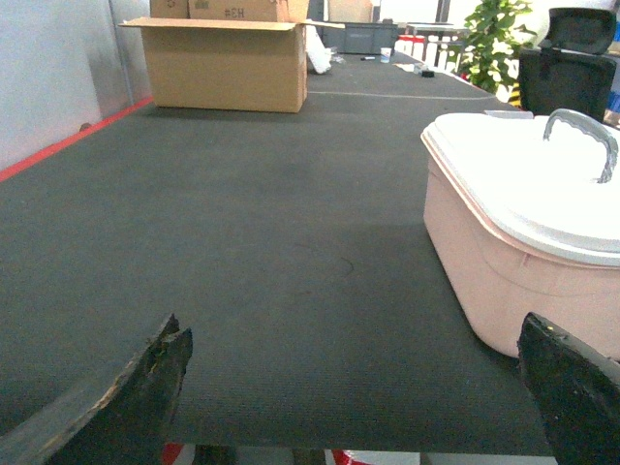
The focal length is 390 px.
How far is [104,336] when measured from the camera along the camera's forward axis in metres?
0.388

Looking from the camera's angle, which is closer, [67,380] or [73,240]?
[67,380]

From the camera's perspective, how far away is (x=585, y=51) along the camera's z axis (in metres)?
1.453

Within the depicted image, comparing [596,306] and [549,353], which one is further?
[596,306]

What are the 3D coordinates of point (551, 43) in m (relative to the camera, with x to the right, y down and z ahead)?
(0.942, -0.801, 1.571)

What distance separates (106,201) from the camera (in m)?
0.649

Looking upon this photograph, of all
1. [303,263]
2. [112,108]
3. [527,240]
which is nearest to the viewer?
[527,240]

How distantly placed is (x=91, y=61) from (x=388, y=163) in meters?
0.830

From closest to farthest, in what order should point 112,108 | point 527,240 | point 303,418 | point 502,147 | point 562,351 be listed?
point 562,351
point 527,240
point 303,418
point 502,147
point 112,108

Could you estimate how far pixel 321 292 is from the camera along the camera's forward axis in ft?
1.494

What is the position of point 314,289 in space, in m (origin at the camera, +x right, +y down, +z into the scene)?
(-0.005, 0.057, 0.459)

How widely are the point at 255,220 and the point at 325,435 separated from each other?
1.159 ft

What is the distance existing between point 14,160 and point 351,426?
86.8 centimetres

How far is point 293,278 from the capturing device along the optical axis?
475 millimetres

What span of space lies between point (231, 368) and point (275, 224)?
27.4cm

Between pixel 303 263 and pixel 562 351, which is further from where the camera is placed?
pixel 303 263

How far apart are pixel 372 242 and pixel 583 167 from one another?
263mm

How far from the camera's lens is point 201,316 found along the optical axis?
1.361 feet

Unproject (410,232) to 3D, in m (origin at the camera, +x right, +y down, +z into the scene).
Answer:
(0.135, -0.013, 0.579)

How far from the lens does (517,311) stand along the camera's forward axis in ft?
1.067

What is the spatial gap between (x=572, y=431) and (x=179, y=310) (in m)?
0.398

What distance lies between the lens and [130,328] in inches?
15.65

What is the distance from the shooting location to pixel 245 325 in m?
0.407
